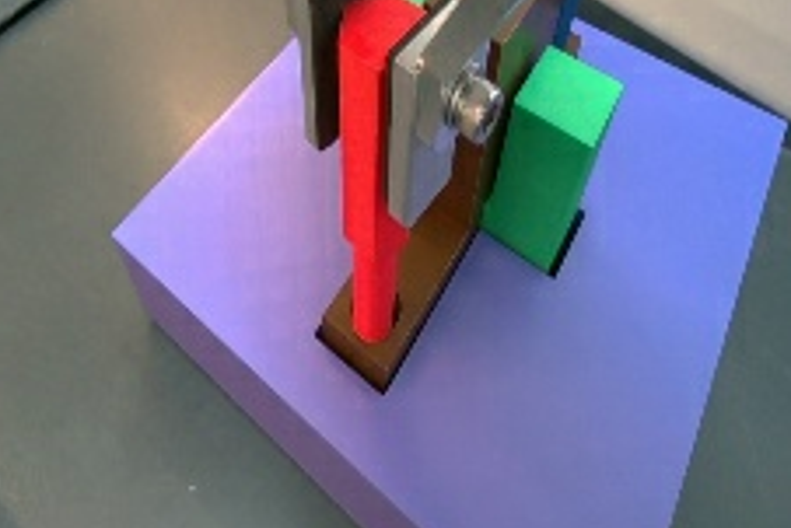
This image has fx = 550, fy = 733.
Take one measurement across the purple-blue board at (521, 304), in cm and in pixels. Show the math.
True size ≈ 24.0 cm
Edge pixels: (335, 495), (727, 95)
Apparent size = √((727 − 335)² + (495 − 95)²) = 560 px
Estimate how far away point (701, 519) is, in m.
0.234
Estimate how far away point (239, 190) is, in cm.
25.1
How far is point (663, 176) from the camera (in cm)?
24.9
